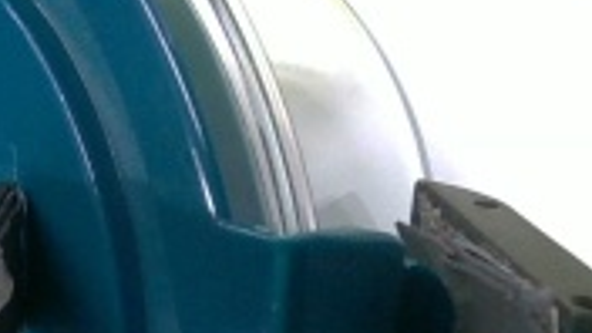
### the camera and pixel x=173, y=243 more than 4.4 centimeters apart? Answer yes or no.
yes

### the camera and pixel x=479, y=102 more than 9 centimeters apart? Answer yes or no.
yes

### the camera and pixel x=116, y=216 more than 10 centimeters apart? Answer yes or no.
no

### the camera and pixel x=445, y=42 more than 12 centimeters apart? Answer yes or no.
yes

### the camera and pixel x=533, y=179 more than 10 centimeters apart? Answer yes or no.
yes

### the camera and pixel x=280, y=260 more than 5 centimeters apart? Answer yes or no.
yes

